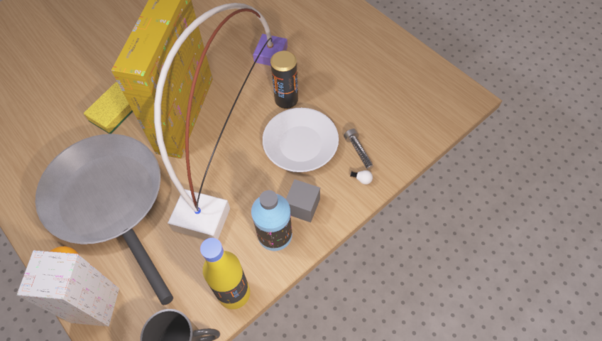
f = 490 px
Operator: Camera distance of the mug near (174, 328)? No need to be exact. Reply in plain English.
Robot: It's roughly 0.86 metres from the lens.
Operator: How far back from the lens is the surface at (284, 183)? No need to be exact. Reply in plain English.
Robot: That's 1.00 metres.
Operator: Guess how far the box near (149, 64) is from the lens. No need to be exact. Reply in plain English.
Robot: About 0.82 metres from the camera.
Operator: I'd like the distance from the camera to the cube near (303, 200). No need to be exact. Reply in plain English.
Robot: Maybe 0.93 metres.
